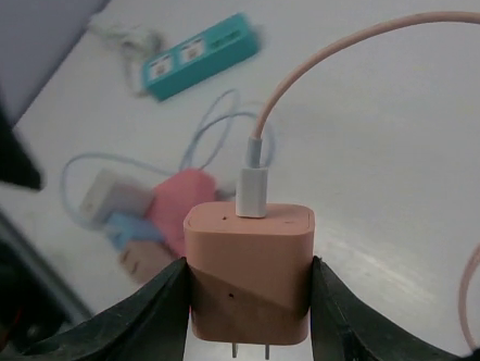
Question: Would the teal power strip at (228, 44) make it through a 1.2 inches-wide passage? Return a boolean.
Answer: false

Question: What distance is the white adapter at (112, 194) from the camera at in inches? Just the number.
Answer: 16.5

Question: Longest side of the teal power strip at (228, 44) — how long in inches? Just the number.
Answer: 6.2

